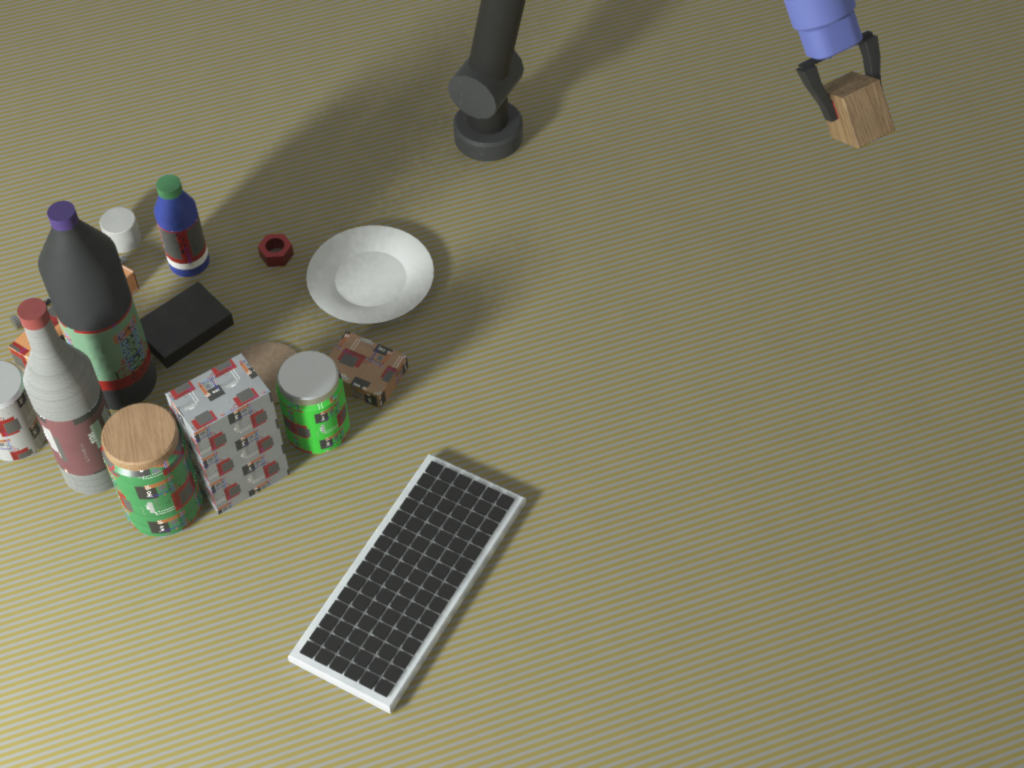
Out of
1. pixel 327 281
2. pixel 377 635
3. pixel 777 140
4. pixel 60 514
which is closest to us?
pixel 377 635

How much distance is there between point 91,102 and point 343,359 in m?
0.612

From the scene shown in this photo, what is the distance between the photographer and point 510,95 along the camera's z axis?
2.327 meters

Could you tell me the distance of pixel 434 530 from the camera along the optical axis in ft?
6.220

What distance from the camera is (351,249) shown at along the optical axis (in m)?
2.157

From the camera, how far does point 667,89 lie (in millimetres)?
2329

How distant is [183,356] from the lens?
206.5 cm

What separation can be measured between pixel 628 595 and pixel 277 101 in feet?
2.981

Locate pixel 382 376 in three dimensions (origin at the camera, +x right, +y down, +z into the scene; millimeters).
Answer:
(-156, -9, 2011)

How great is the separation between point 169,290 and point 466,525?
0.531 metres

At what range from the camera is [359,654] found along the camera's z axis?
1.806m

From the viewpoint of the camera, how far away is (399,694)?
1783mm

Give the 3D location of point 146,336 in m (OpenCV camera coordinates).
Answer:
(-0.452, -0.059, 2.060)

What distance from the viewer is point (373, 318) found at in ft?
6.833

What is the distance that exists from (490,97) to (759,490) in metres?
0.623

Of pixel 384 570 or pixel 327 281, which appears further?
pixel 327 281

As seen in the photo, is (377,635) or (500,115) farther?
(500,115)
